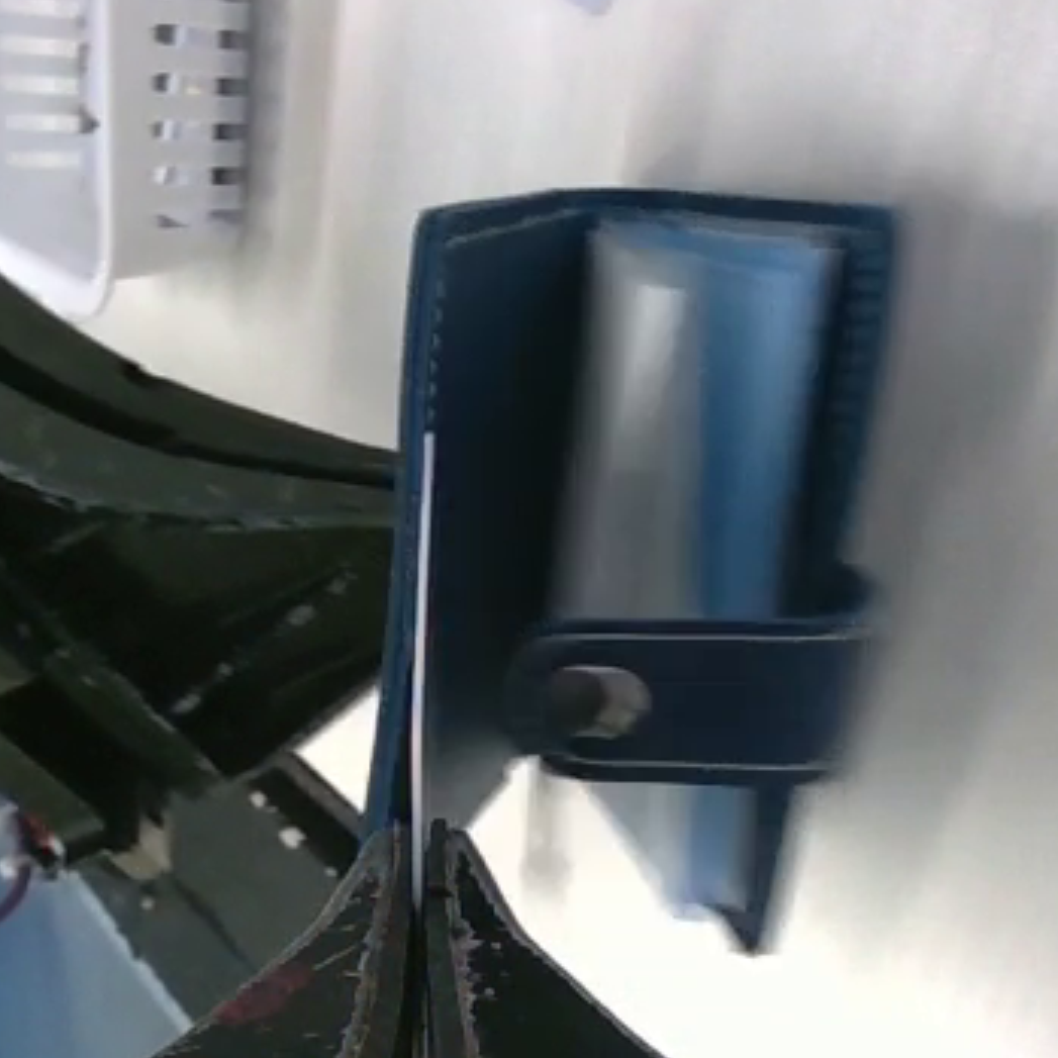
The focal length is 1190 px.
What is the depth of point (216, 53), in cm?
26.5
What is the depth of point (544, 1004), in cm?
9.0
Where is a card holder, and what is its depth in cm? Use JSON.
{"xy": [707, 701], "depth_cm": 15.4}
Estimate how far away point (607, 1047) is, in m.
0.082
